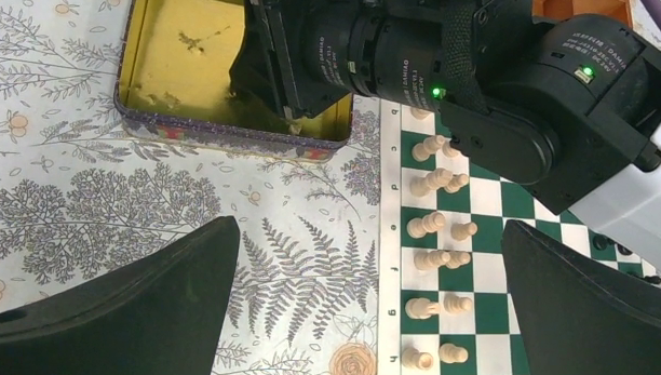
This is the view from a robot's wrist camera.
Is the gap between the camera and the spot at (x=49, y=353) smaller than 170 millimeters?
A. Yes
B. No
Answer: A. Yes
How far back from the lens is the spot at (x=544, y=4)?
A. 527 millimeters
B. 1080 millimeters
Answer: A. 527 millimeters
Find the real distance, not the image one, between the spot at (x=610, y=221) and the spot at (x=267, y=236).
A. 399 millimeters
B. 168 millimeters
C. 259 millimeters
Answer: C. 259 millimeters
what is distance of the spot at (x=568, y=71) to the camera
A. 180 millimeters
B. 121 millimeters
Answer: A. 180 millimeters
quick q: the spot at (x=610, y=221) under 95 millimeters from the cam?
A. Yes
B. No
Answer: B. No
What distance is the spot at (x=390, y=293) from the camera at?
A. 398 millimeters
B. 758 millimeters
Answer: A. 398 millimeters
